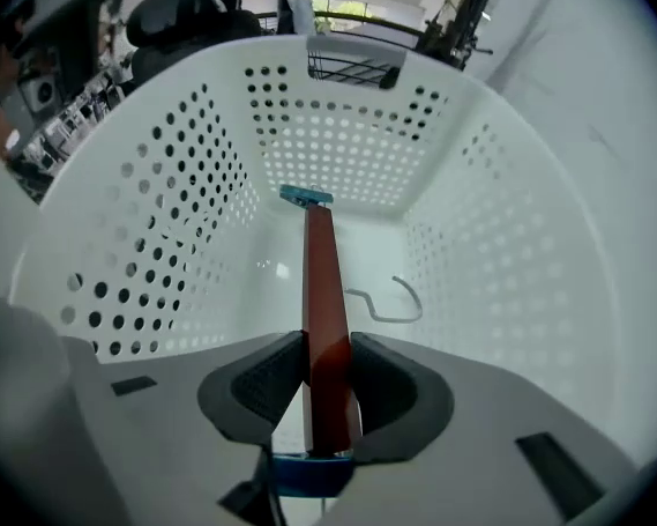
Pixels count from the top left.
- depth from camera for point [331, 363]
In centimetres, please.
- ~10.7 centimetres
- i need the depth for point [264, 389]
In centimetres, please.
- ~7.4 centimetres
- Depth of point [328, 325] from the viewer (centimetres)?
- ~11.6 centimetres
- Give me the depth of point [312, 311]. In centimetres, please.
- ~11.7 centimetres
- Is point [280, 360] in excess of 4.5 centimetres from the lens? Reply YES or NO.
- YES
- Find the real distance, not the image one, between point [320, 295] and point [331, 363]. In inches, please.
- ~1.8 inches
